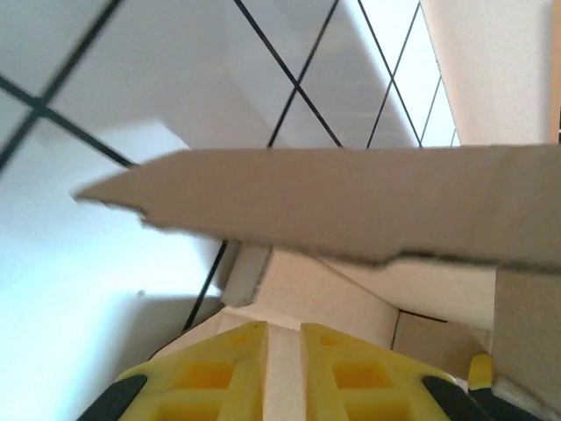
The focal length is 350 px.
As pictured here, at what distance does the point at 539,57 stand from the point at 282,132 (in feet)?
1.193

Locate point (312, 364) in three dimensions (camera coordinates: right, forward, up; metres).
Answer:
(0.007, 0.068, -0.030)

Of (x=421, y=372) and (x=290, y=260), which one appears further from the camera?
(x=290, y=260)

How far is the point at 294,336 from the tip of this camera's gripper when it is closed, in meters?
0.152

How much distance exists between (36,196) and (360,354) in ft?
0.374

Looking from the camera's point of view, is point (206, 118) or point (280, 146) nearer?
point (206, 118)

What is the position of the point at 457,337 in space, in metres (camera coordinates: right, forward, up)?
(0.180, 0.348, -0.126)

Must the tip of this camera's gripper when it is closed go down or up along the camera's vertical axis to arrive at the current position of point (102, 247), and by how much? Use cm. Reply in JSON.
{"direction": "up", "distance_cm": 2.0}

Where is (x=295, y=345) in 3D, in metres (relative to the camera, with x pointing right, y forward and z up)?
(0.012, 0.239, -0.091)

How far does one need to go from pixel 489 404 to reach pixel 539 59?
368 millimetres

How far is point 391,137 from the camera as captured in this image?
1.060 feet

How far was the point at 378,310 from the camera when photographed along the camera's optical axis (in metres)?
0.344

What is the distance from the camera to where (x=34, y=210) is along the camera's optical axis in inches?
4.58

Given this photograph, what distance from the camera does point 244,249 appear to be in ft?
0.609

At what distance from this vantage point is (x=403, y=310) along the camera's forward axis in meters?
0.383

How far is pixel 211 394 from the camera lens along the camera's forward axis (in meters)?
0.059

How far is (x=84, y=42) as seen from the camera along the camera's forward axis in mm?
122

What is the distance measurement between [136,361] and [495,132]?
0.555m

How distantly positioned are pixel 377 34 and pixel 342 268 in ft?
0.632

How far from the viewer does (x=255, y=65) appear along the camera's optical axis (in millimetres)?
185

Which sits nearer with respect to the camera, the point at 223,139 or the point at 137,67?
the point at 137,67

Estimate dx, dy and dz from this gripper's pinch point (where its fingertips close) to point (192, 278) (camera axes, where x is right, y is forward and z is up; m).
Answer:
(-0.043, 0.075, 0.002)

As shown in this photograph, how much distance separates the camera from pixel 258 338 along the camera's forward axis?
0.079 m

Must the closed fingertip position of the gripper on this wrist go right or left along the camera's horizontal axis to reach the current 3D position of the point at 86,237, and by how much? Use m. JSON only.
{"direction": "left", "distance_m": 0.074}

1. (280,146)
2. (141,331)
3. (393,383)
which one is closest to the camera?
(393,383)

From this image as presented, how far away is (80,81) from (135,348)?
0.110 meters

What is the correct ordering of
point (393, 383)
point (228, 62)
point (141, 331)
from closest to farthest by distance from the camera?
point (393, 383) → point (141, 331) → point (228, 62)
